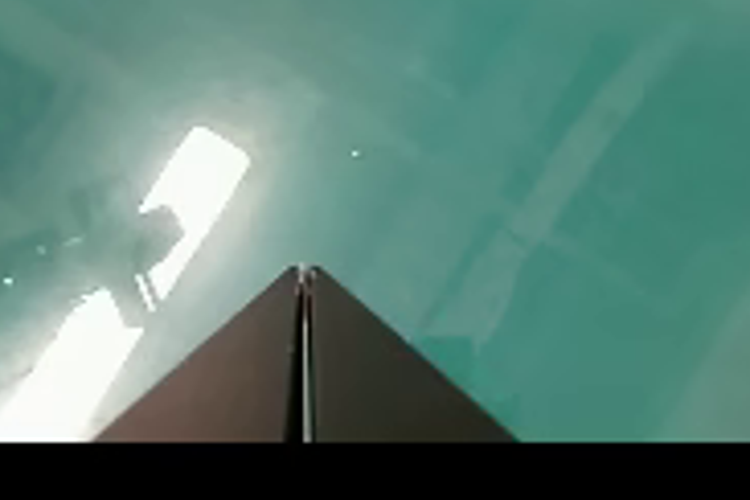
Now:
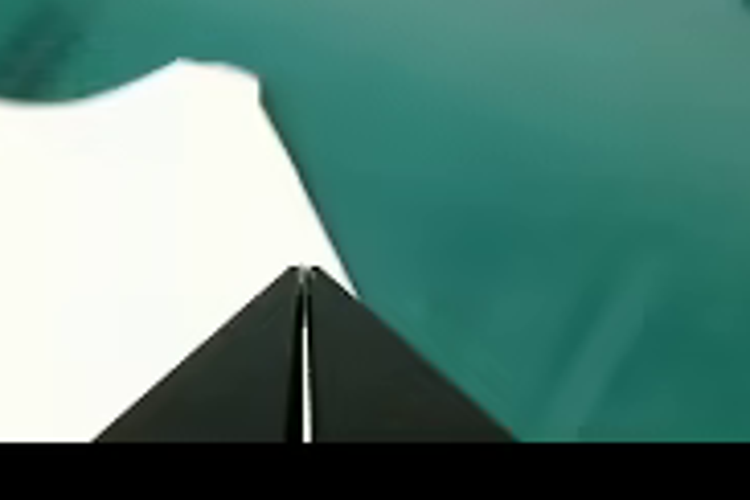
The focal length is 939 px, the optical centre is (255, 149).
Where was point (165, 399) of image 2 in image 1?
on the gripper
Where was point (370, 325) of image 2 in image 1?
on the gripper
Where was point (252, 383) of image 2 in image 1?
on the gripper
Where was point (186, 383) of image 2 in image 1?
on the gripper
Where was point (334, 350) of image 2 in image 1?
on the gripper
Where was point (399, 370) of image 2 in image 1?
on the gripper
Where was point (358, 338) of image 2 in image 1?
on the gripper
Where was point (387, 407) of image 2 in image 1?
on the gripper
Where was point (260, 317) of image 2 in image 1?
on the gripper
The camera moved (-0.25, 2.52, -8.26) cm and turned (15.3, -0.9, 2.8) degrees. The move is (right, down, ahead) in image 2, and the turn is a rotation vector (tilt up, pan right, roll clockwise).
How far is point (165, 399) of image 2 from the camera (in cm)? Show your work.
Same point in image 1: it moves with the camera, so can't triangulate
Depth ~ 11.2 cm
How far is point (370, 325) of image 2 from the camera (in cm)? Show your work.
Same point in image 1: it moves with the camera, so can't triangulate
Depth ~ 14.2 cm
